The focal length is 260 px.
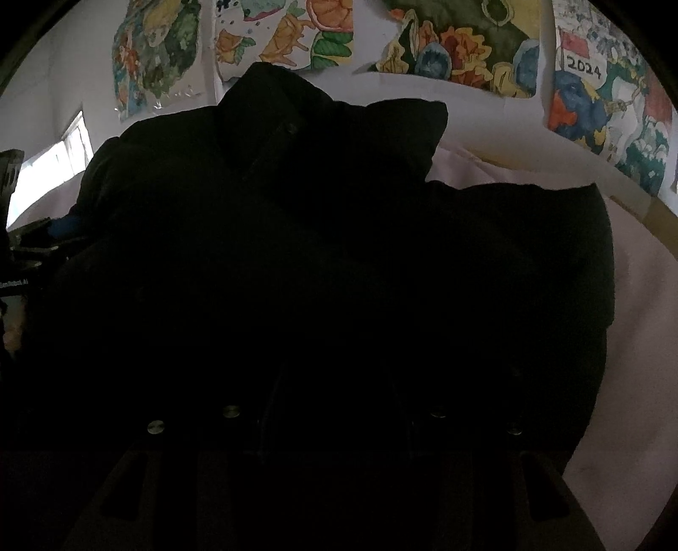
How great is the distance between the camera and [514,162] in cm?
26.8

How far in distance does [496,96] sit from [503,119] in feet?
0.114

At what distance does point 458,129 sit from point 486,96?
69mm

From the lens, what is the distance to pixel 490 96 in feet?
0.734

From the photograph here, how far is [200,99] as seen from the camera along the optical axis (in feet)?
1.223

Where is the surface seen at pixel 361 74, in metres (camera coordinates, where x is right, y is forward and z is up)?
(0.035, 0.273, 0.308)

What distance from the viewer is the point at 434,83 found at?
24.6 centimetres

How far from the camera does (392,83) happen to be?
26.9cm

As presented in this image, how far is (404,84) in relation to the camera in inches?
10.36

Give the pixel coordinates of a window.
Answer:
(51, 174)

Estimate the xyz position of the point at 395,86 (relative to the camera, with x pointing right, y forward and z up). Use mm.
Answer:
(81, 270, 284)

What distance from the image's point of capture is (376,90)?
284mm

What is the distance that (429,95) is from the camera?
0.858 feet
